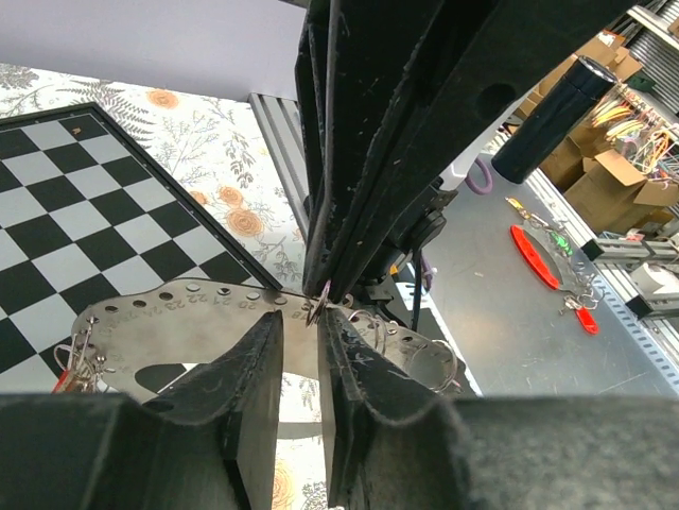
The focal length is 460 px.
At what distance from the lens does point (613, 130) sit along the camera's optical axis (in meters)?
2.830

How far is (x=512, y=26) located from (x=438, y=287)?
0.486 meters

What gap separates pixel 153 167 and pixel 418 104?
1.343ft

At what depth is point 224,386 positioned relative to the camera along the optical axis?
0.080 metres

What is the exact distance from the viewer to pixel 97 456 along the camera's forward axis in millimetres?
29

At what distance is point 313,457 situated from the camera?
351 millimetres

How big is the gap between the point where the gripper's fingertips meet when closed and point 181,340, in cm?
4.9

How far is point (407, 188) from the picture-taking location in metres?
0.114

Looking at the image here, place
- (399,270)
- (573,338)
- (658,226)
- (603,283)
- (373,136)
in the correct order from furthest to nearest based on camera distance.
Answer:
(658,226)
(603,283)
(573,338)
(399,270)
(373,136)

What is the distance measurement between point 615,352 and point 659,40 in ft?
12.835

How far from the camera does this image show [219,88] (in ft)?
2.087

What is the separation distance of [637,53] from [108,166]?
4335 millimetres

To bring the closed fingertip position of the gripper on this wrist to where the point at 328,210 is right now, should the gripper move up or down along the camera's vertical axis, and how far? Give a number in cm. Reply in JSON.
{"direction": "up", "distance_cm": 3.2}

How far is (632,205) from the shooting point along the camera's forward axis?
2.702 metres

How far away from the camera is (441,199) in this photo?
40.8cm

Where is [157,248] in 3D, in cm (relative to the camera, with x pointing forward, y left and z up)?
(38.7, 15.9, 0.6)

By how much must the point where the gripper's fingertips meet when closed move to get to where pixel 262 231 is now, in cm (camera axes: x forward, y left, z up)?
(33.8, 7.0, 4.6)

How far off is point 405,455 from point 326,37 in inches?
4.57

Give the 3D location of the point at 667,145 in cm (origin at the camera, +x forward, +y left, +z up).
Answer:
(273.4, -186.9, 62.7)

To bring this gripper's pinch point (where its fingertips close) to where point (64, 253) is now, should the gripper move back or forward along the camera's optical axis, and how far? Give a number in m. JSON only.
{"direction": "forward", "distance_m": 0.194}

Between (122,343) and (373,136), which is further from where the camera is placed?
(122,343)

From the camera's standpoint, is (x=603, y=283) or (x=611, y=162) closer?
(x=603, y=283)

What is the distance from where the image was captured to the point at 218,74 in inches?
24.50

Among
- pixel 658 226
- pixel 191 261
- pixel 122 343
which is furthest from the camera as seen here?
pixel 658 226

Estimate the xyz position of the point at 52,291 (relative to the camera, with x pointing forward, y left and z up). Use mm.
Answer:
(319, 212, -27)

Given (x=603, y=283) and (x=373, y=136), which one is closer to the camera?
(x=373, y=136)

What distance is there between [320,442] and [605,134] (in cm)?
314.2
